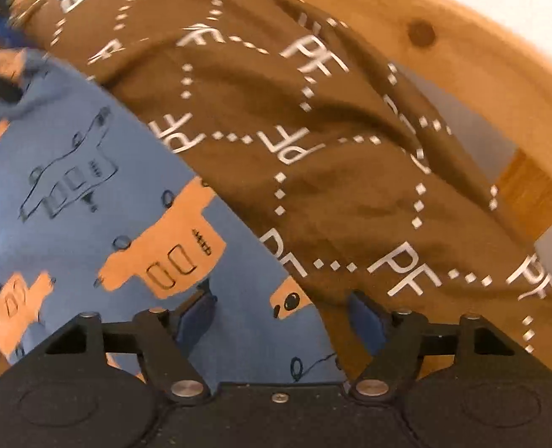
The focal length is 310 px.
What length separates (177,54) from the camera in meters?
0.182

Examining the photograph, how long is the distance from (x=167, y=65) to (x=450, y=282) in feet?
0.724

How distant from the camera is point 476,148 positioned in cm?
15.8

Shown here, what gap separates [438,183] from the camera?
0.530 feet

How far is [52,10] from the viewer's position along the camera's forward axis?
183mm

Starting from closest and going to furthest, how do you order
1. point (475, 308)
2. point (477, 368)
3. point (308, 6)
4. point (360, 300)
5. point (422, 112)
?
1. point (477, 368)
2. point (360, 300)
3. point (475, 308)
4. point (422, 112)
5. point (308, 6)

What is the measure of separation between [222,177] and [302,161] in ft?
0.161

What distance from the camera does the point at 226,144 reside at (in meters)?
0.190

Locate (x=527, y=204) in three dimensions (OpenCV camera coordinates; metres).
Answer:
(0.148, -0.011, 0.141)

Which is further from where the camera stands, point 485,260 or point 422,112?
point 422,112

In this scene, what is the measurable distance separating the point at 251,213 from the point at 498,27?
0.199 meters

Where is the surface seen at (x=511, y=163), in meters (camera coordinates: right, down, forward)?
(0.135, -0.035, 0.141)

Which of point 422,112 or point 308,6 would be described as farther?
point 308,6

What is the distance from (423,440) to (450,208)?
146 mm

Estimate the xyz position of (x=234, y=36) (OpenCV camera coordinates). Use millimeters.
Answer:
(-28, -125, 182)

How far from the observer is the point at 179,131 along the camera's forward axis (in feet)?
0.635

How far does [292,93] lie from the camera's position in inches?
6.96

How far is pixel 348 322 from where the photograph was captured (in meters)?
0.161

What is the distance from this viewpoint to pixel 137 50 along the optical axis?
7.30 inches

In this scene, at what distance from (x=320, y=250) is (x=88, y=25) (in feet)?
0.856

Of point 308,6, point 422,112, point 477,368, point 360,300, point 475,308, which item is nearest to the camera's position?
point 477,368

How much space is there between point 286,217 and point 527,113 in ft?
0.495
